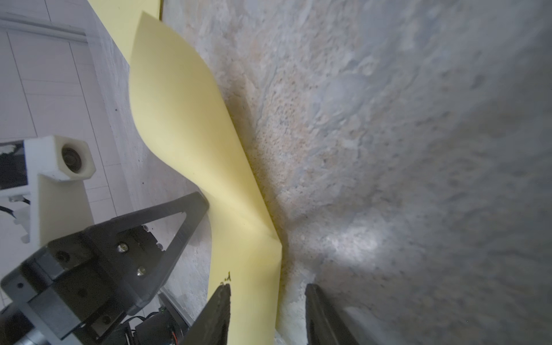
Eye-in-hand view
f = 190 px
(1) Find: distance between gripper tips and the paper at pixel (119,13).
Solution: 23.4 cm
